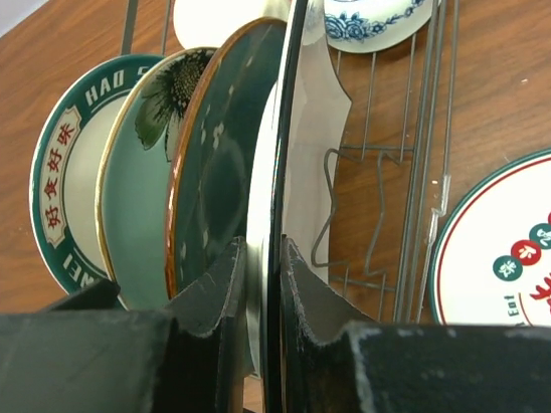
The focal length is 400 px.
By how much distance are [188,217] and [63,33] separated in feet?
1.74

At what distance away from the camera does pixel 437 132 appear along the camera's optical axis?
0.32 m

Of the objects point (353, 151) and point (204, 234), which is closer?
point (204, 234)

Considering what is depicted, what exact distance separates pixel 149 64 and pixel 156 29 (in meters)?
0.22

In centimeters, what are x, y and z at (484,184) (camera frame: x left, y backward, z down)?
(-15.0, -28.5, -1.6)

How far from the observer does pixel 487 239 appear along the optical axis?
0.29 metres

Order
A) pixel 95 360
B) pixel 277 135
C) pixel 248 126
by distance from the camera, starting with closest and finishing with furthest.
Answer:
pixel 95 360, pixel 277 135, pixel 248 126

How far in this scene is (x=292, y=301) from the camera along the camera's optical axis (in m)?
0.09

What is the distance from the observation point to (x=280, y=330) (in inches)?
4.53

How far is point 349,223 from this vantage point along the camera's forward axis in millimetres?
347

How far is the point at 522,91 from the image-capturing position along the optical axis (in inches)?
11.63

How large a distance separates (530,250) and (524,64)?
0.454 feet

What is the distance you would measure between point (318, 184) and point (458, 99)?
18.6 centimetres

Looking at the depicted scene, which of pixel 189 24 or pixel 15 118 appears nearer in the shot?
pixel 189 24

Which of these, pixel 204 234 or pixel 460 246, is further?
pixel 460 246

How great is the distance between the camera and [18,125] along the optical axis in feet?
1.89

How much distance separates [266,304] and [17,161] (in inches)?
23.62

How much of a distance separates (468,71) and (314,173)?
0.20m

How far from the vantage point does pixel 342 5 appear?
29.2 cm

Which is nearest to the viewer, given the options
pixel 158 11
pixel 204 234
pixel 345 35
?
pixel 204 234

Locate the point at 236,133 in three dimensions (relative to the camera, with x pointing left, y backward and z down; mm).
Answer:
(18, -181, -34)

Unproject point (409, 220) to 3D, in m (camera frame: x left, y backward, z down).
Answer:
(-0.109, -0.324, 0.011)

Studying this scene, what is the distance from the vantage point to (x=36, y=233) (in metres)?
0.23
